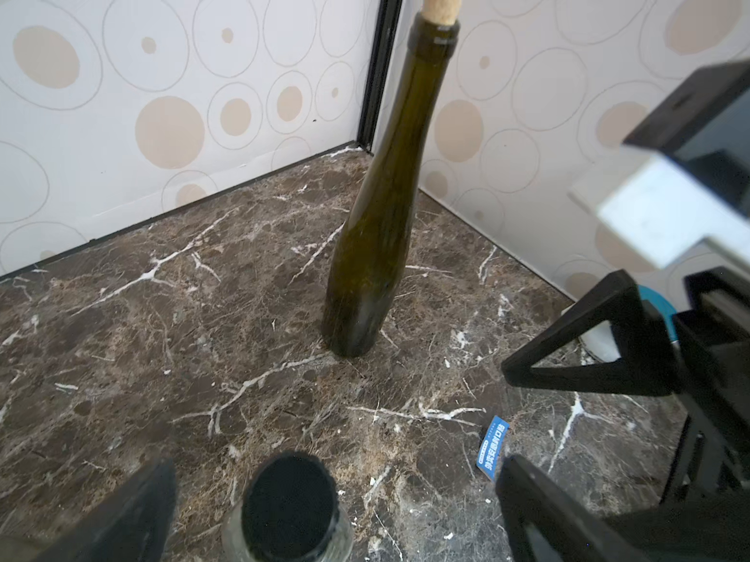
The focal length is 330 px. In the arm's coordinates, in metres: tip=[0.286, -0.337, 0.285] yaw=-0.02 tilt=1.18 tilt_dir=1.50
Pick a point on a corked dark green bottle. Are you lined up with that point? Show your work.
Corked dark green bottle: pixel (370, 255)
Where the gripper would land if lowered vertically: (334, 476)
Offset right in the image ≈ 0.042 m
Offset up in the image ≈ 0.190 m
Image right, in the arm's axes = (cos(yaw), sin(yaw)) = (cos(-0.02), sin(-0.02)) = (1.000, -0.020)
Image up, in the arm's axes = (-sin(yaw), cos(yaw)) = (0.020, 1.000)
Move = offset right × image right + offset up × image up = 0.042 × (1.000, -0.020) + 0.190 × (0.020, 1.000) = (0.046, 0.189) m
New position = tip + move = (0.286, -0.337) + (0.046, 0.189) = (0.332, -0.148) m
Distance to move = √(0.046² + 0.189²) = 0.195 m
Lined up (within 0.02 m)? 0.195 ≥ 0.02, so no
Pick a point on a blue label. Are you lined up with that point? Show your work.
Blue label: pixel (489, 451)
Where the gripper would land if lowered vertically: (334, 476)
Offset right in the image ≈ 0.209 m
Offset up in the image ≈ 0.086 m
Image right, in the arm's axes = (cos(yaw), sin(yaw)) = (cos(-0.02), sin(-0.02)) = (1.000, -0.020)
Image up, in the arm's axes = (-sin(yaw), cos(yaw)) = (0.020, 1.000)
Move = offset right × image right + offset up × image up = 0.209 × (1.000, -0.020) + 0.086 × (0.020, 1.000) = (0.211, 0.082) m
New position = tip + move = (0.286, -0.337) + (0.211, 0.082) = (0.497, -0.255) m
Distance to move = √(0.211² + 0.082²) = 0.226 m
Lined up (within 0.02 m)? 0.226 ≥ 0.02, so no
